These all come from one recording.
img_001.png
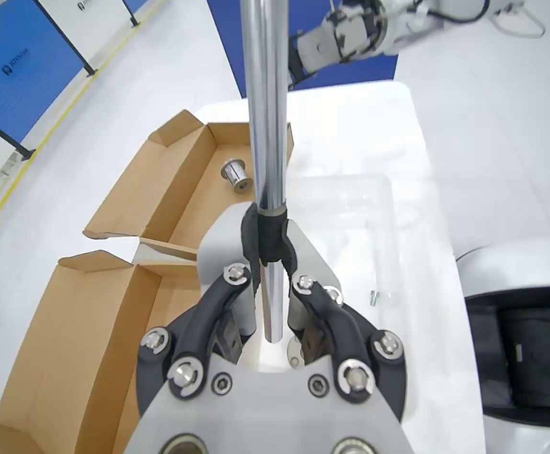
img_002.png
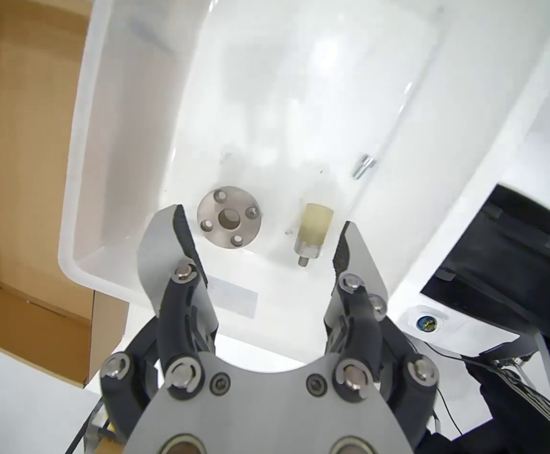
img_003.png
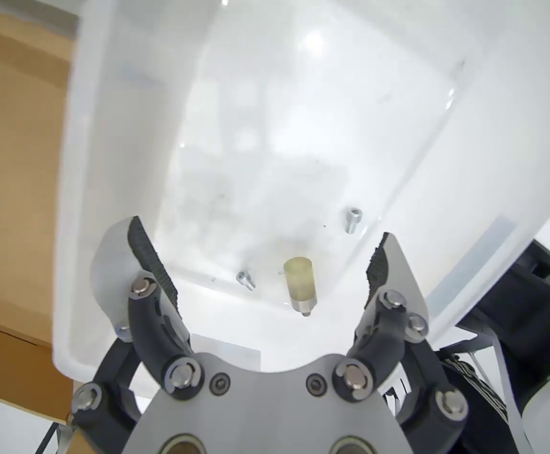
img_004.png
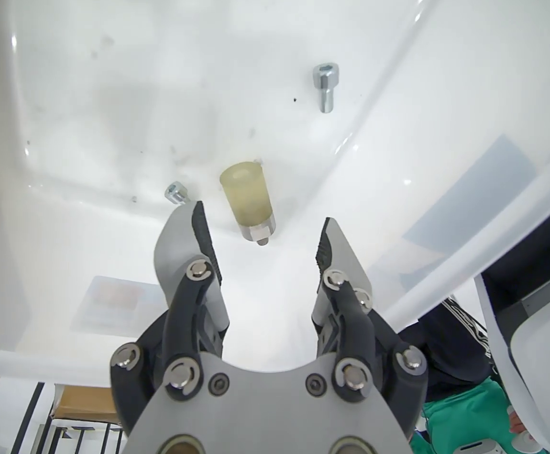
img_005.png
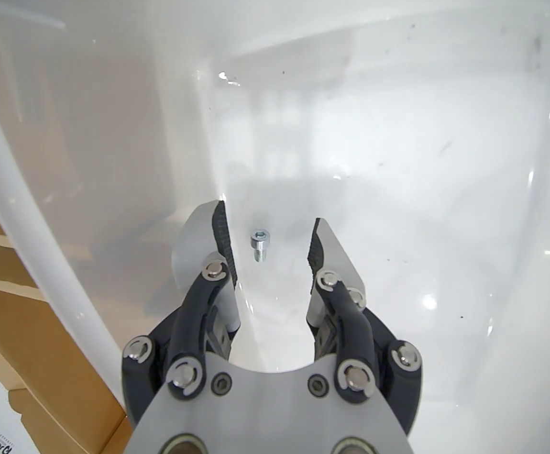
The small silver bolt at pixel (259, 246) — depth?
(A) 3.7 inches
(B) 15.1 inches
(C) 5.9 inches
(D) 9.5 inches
C
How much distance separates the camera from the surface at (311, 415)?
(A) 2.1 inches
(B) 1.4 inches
A
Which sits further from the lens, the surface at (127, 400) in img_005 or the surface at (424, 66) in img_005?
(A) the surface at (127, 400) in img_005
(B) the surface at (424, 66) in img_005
B
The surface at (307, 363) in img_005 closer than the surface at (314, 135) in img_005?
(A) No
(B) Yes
A
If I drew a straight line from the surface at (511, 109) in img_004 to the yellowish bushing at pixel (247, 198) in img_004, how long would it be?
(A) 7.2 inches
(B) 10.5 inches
A
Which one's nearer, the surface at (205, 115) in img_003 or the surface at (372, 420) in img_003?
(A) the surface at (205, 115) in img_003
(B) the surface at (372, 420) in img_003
B
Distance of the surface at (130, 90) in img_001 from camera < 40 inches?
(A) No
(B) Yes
A
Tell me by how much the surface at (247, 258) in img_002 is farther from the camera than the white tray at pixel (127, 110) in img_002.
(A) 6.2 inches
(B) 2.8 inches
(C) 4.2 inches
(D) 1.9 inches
C
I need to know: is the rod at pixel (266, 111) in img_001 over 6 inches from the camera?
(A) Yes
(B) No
B
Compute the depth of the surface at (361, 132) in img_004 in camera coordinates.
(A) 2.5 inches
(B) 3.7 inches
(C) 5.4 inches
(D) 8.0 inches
C
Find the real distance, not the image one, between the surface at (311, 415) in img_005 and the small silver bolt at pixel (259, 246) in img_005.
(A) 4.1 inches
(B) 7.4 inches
A
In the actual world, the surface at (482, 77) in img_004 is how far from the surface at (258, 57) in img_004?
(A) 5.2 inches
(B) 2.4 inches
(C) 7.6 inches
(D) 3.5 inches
A
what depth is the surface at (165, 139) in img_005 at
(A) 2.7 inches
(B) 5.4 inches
B
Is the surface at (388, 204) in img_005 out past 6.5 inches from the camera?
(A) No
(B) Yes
A
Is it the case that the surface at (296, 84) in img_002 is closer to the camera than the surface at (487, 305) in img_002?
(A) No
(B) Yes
B
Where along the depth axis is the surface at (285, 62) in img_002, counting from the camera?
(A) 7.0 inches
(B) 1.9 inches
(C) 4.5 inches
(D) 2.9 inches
A
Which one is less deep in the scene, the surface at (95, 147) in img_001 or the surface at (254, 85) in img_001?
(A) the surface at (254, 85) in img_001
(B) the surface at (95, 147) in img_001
A
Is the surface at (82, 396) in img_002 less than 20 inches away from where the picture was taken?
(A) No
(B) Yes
A
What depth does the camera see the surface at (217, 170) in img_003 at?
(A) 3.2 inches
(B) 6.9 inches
B
